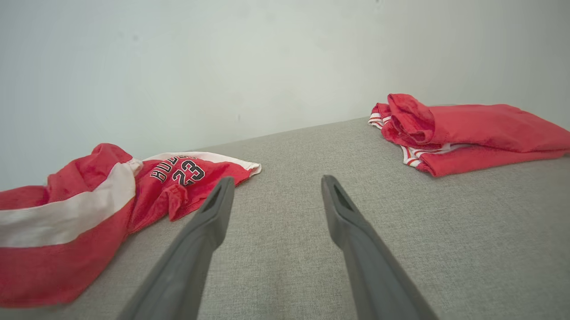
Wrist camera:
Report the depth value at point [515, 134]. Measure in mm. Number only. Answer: 251
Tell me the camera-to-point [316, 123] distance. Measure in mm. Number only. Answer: 623
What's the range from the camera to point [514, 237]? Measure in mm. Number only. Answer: 171
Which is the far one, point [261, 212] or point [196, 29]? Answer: point [196, 29]
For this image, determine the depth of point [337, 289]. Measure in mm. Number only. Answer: 165
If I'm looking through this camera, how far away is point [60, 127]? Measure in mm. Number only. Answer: 631
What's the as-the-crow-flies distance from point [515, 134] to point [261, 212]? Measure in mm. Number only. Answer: 319
